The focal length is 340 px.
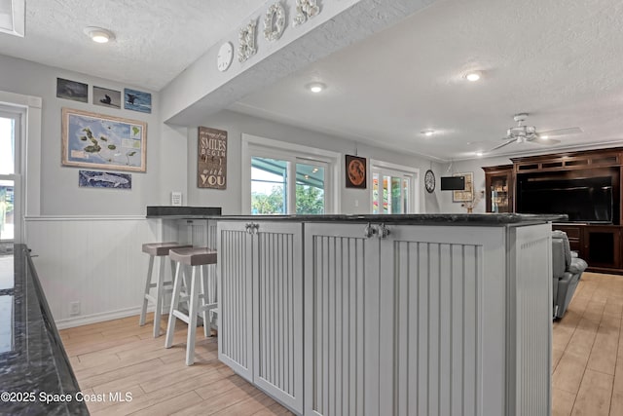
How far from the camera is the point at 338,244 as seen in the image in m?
1.43

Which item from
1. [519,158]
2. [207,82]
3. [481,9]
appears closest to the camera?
[481,9]

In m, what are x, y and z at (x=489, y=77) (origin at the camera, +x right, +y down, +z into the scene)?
(1.63, -1.20, 3.12)

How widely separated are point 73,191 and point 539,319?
11.5 ft

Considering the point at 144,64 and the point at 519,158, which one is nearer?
the point at 144,64

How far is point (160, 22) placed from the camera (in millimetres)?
2326

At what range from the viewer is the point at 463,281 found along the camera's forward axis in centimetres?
105

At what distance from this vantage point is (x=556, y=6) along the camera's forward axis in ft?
6.80

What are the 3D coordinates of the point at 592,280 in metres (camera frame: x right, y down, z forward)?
(4.30, 1.10, 5.19)

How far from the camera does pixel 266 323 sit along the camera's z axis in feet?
5.91

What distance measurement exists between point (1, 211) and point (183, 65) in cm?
192

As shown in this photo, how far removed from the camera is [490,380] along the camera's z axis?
99cm

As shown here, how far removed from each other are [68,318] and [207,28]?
273 cm

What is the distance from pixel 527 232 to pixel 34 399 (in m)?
1.27

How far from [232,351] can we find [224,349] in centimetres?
12

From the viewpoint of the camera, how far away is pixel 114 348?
2545 millimetres

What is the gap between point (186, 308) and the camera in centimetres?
324

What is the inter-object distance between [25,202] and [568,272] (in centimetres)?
486

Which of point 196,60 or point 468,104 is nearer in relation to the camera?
point 196,60

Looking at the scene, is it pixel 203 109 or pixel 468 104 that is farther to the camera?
pixel 468 104

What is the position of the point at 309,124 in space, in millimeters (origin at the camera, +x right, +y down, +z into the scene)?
(-35, -1195, 4840)

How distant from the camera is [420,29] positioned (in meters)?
2.36

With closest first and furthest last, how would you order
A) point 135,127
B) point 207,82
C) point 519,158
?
1. point 207,82
2. point 135,127
3. point 519,158
